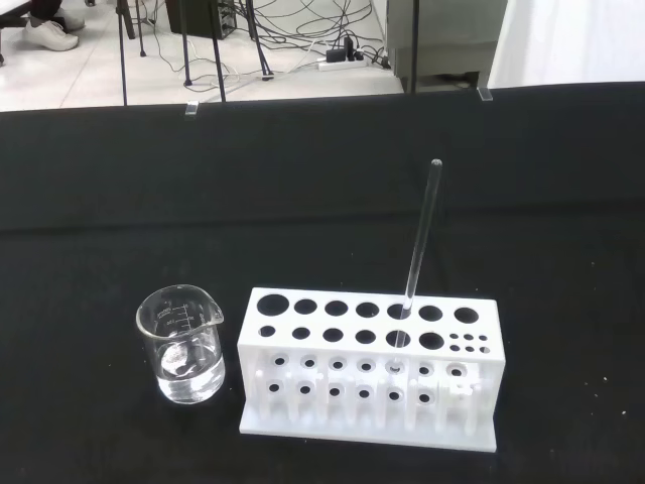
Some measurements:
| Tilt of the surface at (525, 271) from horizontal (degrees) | 0 |
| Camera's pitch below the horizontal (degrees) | 41 |
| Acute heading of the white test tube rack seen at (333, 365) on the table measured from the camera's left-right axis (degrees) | 6 |
